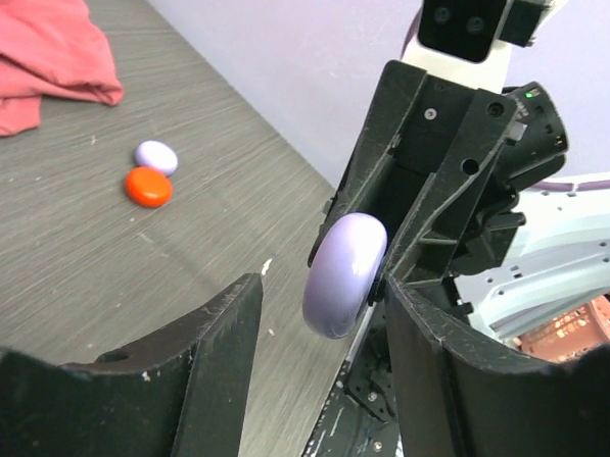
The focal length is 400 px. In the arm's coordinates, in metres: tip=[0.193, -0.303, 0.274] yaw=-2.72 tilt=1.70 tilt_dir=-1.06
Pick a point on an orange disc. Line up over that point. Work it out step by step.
Orange disc: pixel (148, 188)
Spot straight below the gripper: (321, 283)
Offset right in the picture ≈ -0.074 m
Offset up in the picture ≈ 0.261 m
Picture right, in the arm's axes = (cos(yaw), sin(yaw)) = (cos(-2.72), sin(-2.72)) = (-0.912, -0.409)
Picture up, in the arm's axes = (-sin(yaw), cos(yaw)) = (0.409, -0.912)
Move = offset right * picture right + offset up * picture up = -0.074 * (-0.912, -0.409) + 0.261 * (0.409, -0.912) = (0.174, -0.208) m
New position = tip + move = (0.193, -0.303) + (0.174, -0.208) = (0.367, -0.511) m
Distance to move = sqrt(0.174^2 + (-0.208)^2) = 0.271 m
Lined up already (within 0.02 m)? 0.271 >= 0.02, so no
